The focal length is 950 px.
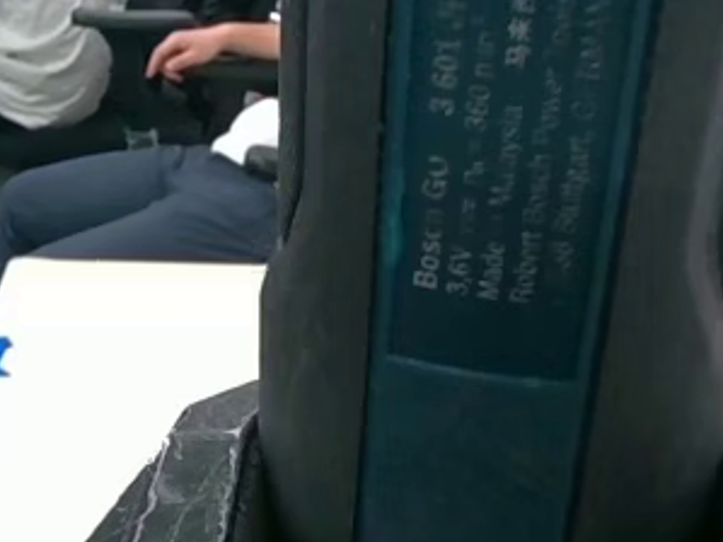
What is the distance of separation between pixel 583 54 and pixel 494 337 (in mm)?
18

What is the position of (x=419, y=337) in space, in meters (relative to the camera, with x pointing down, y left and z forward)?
(0.004, -0.004, 0.061)

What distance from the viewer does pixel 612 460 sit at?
0.204 feet

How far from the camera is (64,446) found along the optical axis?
461 mm

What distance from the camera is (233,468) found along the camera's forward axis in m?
0.069

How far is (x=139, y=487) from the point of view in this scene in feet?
0.225

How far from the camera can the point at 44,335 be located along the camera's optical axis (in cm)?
55.1

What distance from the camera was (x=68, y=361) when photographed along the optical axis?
0.530 meters

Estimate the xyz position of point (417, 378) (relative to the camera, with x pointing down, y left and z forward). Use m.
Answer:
(0.007, -0.004, 0.062)

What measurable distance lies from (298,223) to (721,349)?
0.030 meters

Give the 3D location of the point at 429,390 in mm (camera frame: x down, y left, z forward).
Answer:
(8, -4, 62)

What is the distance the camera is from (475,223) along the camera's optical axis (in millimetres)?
58

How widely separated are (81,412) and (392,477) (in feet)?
1.478

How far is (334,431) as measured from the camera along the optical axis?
66 mm

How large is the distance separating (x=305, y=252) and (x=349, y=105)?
10mm

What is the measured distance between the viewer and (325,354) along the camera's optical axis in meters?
0.065
